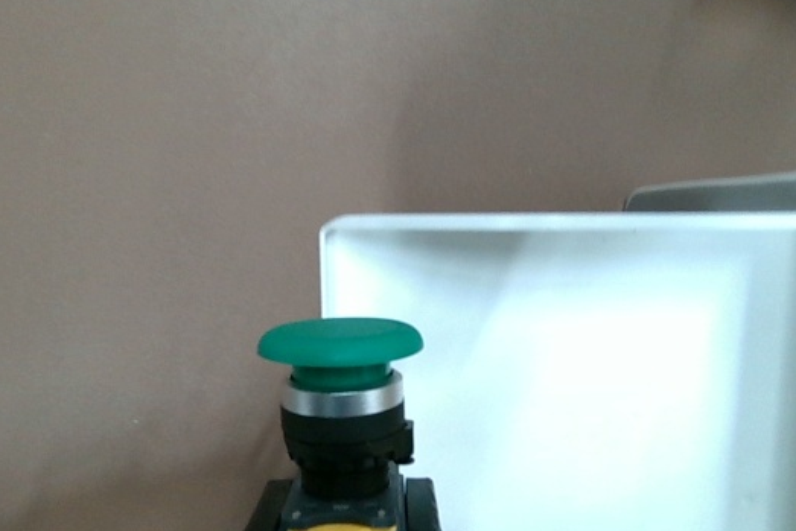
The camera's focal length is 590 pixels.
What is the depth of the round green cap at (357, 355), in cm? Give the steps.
Actual size: about 3.2 cm
Edge pixels: (261, 355), (410, 355)
Size in the image = 410 - 261 = 149 px
Distance from the camera = focal length * actual size / size in the image = 590 * 3.2 / 149 = 12.7 cm
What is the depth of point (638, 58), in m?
0.307
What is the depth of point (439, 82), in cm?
30.3
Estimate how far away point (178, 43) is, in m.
0.291
